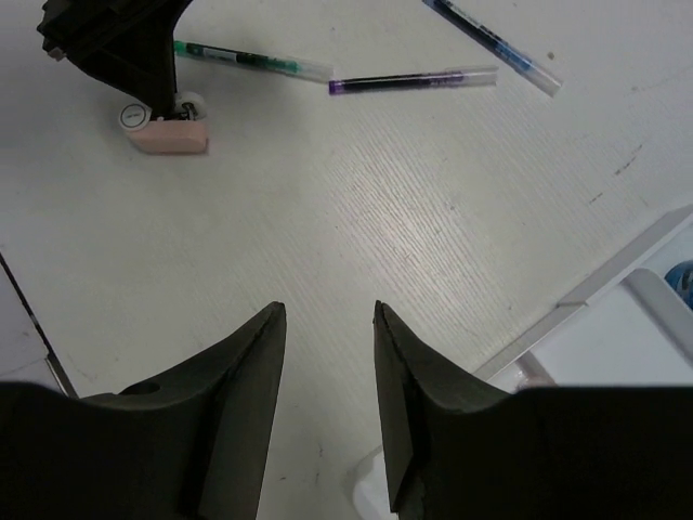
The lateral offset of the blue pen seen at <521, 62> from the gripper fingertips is 15.2 cm to the right.
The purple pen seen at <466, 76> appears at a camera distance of 35.5 cm.
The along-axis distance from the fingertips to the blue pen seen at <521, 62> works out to 27.7 cm.
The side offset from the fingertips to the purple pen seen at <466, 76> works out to 10.5 cm to the right.
